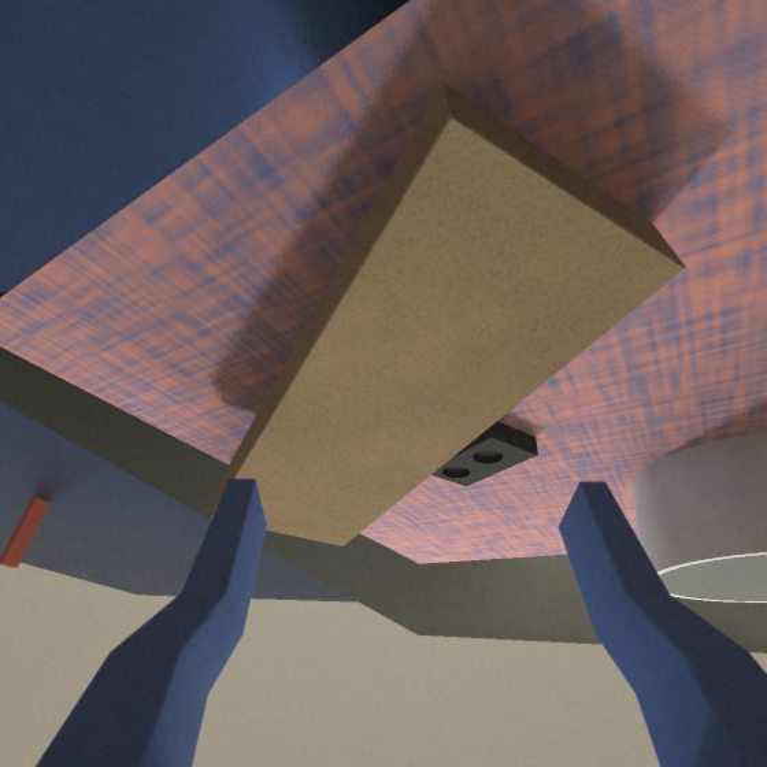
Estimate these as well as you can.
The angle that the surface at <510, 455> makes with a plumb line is 89°.
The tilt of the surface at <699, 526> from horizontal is 85°.
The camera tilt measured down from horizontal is 34°.
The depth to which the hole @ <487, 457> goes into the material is 0.4 centimeters.
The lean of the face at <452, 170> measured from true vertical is 82°.
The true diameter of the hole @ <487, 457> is 1.9 centimeters.
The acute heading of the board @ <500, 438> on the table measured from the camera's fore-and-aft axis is 28°.
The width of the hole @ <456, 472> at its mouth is 1.9 centimeters.
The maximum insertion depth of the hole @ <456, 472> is 0.5 centimeters.
